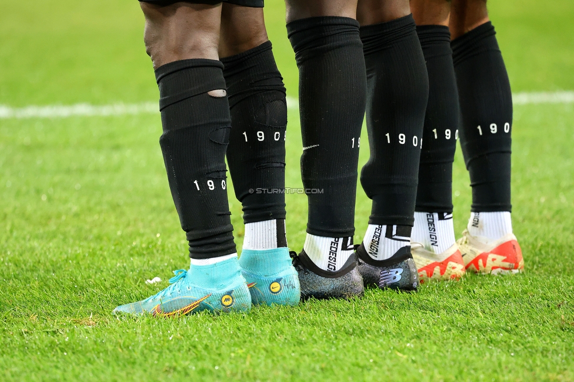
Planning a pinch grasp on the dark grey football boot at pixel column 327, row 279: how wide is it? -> Around 0.3 feet
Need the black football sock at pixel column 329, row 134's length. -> Around 1.4 feet
